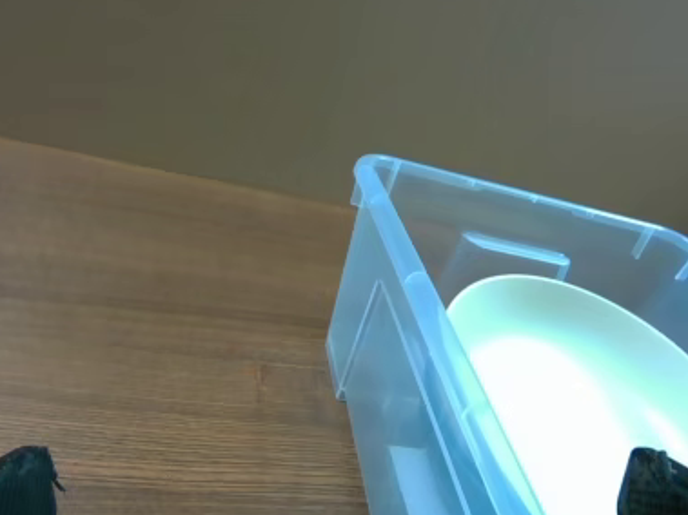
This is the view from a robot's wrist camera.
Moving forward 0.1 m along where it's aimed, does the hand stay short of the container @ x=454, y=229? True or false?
true
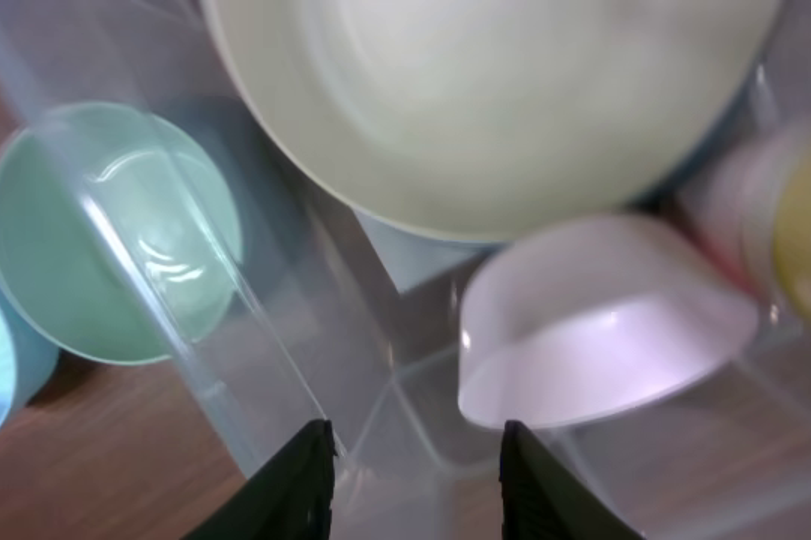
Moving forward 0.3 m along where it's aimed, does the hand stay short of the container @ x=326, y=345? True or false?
false
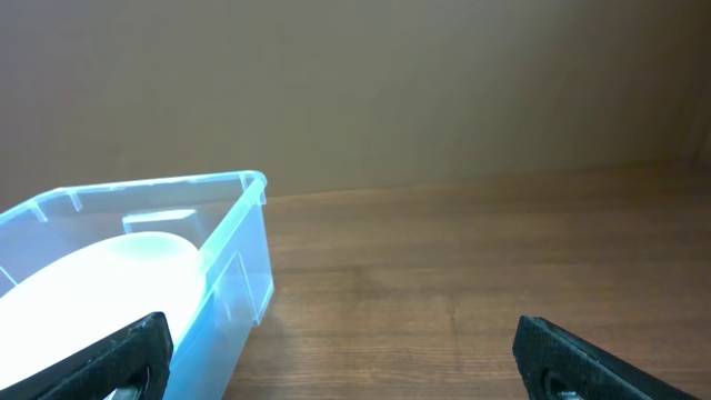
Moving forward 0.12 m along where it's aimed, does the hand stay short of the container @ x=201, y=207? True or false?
true
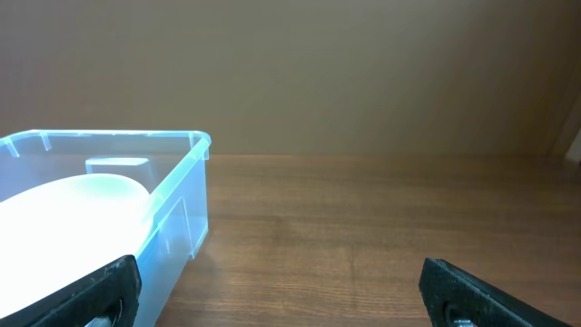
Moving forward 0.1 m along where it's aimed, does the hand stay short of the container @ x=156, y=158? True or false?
true
